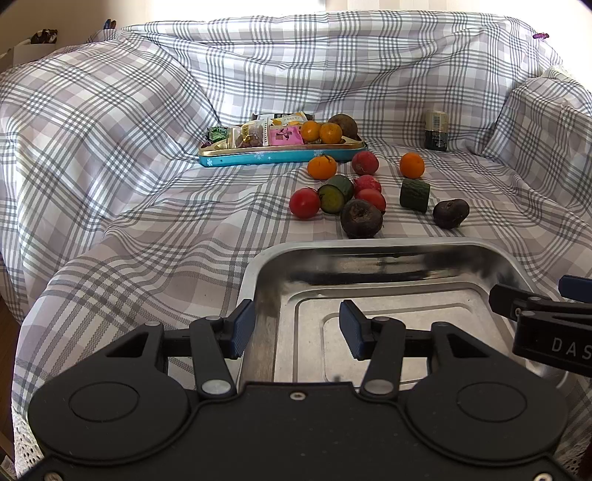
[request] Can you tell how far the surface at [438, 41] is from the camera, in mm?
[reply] Close to 458 mm.
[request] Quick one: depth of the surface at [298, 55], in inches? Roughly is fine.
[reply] 21 in.
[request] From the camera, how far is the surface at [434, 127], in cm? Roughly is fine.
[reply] Maybe 54 cm.
